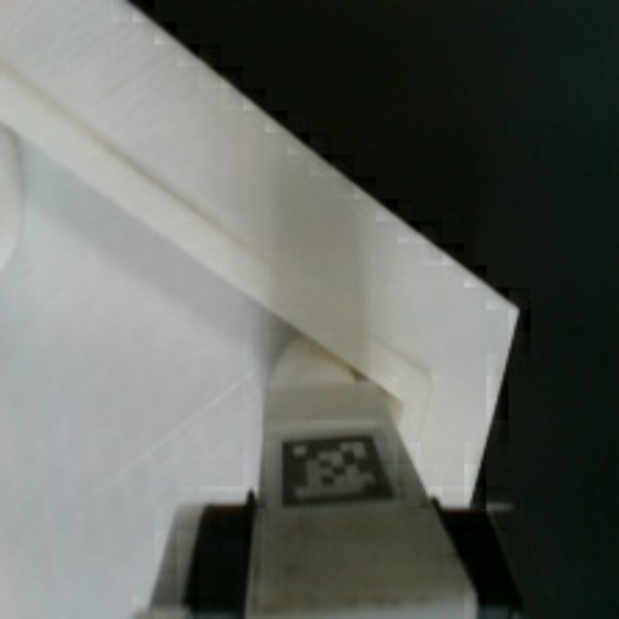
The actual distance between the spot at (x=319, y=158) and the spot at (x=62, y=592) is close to 121 millimetres.
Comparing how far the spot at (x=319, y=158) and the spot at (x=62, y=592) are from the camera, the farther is the spot at (x=62, y=592).
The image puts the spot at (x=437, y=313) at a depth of 127 millimetres.
